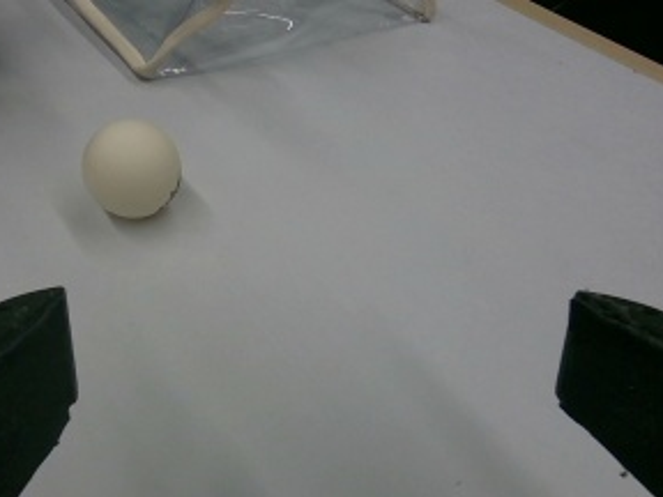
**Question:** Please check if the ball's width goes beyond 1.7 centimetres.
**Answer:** yes

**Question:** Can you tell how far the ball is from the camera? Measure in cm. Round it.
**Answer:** 19

